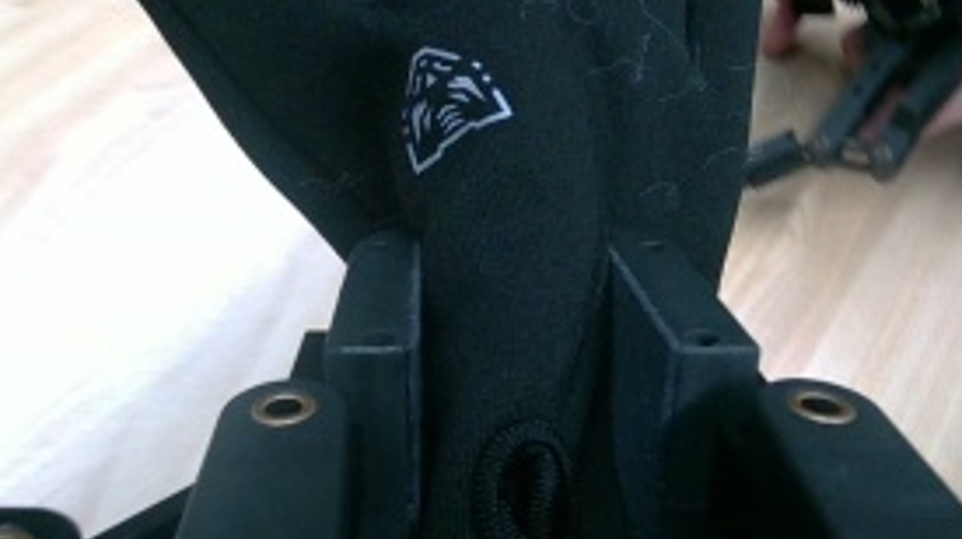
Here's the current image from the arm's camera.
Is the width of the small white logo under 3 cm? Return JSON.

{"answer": true}

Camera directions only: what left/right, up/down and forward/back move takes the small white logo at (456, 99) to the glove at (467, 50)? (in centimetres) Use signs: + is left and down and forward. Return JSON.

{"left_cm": -0.1, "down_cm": -0.7, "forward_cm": 0.1}

